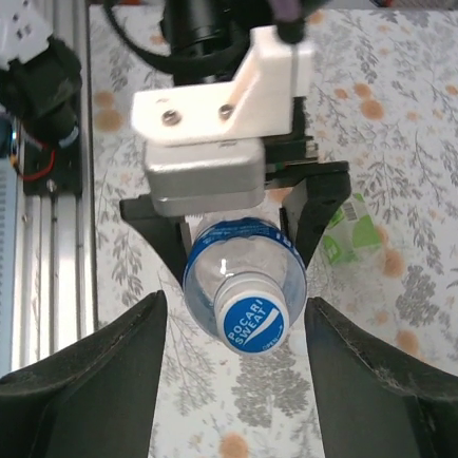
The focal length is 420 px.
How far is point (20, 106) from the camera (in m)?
0.450
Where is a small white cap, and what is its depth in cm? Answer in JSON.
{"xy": [251, 310], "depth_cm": 16.4}
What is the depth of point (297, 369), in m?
0.489
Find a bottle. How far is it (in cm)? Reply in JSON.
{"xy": [244, 282], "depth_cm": 17.5}
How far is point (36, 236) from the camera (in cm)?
50.8
